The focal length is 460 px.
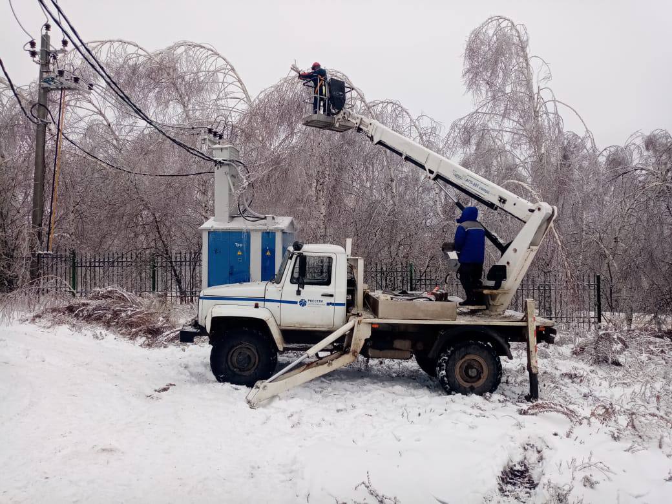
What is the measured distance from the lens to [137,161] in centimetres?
1490

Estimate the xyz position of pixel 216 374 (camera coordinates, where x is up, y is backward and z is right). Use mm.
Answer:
(-1892, -7180, -1852)

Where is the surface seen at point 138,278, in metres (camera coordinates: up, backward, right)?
(-0.91, -16.16, -6.86)

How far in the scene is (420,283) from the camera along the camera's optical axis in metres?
13.3

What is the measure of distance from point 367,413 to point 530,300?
110 inches

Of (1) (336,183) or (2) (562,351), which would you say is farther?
(1) (336,183)

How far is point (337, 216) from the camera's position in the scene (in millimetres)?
13484

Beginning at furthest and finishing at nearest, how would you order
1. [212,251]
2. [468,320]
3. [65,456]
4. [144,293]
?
1. [144,293]
2. [212,251]
3. [468,320]
4. [65,456]

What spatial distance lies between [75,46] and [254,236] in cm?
445

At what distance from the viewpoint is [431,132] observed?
13.8 metres

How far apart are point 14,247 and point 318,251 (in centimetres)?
955

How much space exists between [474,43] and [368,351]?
10.2 metres

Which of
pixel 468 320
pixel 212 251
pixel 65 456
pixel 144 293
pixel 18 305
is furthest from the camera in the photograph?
pixel 144 293

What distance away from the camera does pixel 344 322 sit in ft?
23.4

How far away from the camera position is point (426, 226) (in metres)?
13.6

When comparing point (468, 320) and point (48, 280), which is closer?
point (468, 320)

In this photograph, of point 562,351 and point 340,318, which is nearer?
point 340,318

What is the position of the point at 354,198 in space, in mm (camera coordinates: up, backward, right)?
(1586, -13820, 548)

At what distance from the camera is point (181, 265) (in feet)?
47.2

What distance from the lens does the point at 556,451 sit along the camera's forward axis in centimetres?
479

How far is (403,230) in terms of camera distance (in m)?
13.7

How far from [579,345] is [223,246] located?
25.3 ft

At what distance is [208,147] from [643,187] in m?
9.70
